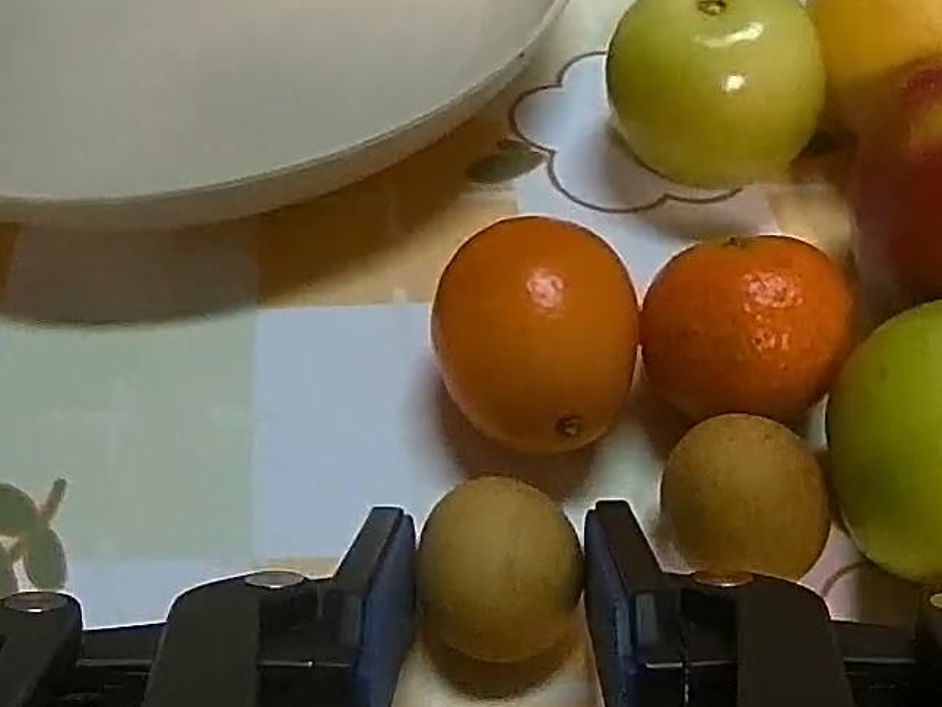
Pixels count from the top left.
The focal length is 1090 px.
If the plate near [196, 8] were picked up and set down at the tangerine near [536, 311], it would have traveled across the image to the right.
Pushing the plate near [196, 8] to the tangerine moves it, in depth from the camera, closer
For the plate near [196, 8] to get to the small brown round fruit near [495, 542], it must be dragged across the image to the right.
